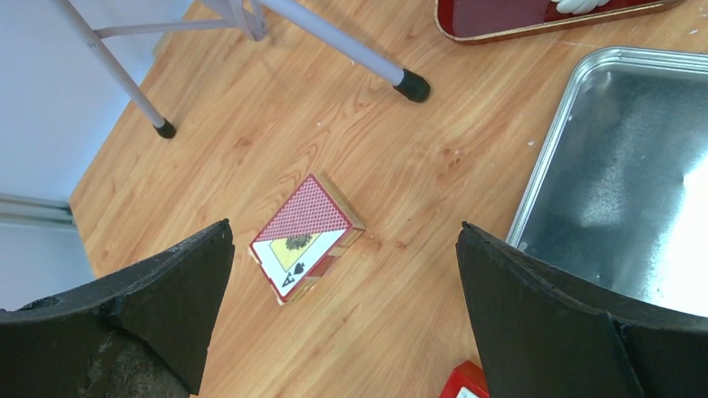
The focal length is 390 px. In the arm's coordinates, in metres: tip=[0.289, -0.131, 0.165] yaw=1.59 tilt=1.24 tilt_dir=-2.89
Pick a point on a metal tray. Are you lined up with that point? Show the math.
Metal tray: pixel (619, 218)
Going straight down, the gripper lands at: (463, 260)
Gap right in the image ≈ 0.093 m
Gap up in the image ≈ 0.020 m
Image right, in the arm's axes = (cos(yaw), sin(yaw)) = (cos(1.59), sin(1.59)) = (-0.019, 1.000)
Image up, in the arm's axes = (-sin(yaw), cos(yaw)) = (-1.000, -0.019)
Move = gap right × image right + gap up × image up = 0.093 × (-0.019, 1.000) + 0.020 × (-1.000, -0.019) = (-0.022, 0.093) m
Goal = tip + move = (0.289, -0.131) + (-0.022, 0.093) = (0.267, -0.038) m
Length of the move = √((-0.022)² + 0.093²) = 0.096 m
Lined up (within 0.02 m)? 0.096 ≥ 0.02, so no
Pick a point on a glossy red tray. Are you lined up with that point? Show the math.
Glossy red tray: pixel (494, 4)
Going straight down, the gripper lands at: (463, 260)
Gap right in the image ≈ 0.040 m
Gap up in the image ≈ 0.188 m
Image right, in the arm's axes = (cos(yaw), sin(yaw)) = (cos(1.59), sin(1.59)) = (-0.019, 1.000)
Image up, in the arm's axes = (-sin(yaw), cos(yaw)) = (-1.000, -0.019)
Move = gap right × image right + gap up × image up = 0.040 × (-0.019, 1.000) + 0.188 × (-1.000, -0.019) = (-0.189, 0.036) m
Goal = tip + move = (0.289, -0.131) + (-0.189, 0.036) = (0.100, -0.095) m
Length of the move = √((-0.189)² + 0.036²) = 0.192 m
Lined up (within 0.02 m)? 0.192 ≥ 0.02, so no
